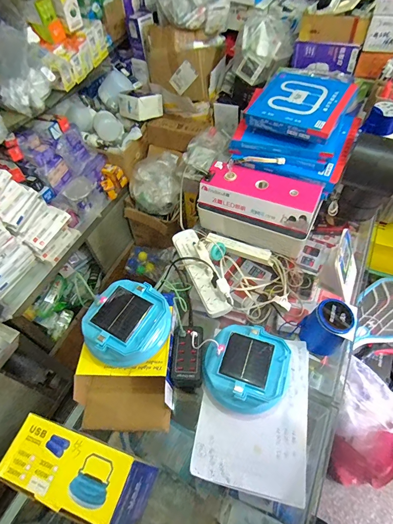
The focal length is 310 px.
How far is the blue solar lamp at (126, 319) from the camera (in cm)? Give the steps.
Edge pixels: (81, 324), (171, 324)
Actual size ≈ 18.7 cm
Apparent size = 171 − 81 = 90 px
Distance = focal length × actual size / apparent size = 310 × 18.7 / 90 = 64.4 cm
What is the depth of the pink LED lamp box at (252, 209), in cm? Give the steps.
Edge pixels: (198, 194), (314, 222)
Actual size ≈ 32.5 cm
Apparent size = √((314 − 198)² + (222 − 194)²) = 119 px
Distance = focal length × actual size / apparent size = 310 × 32.5 / 119 = 84.7 cm
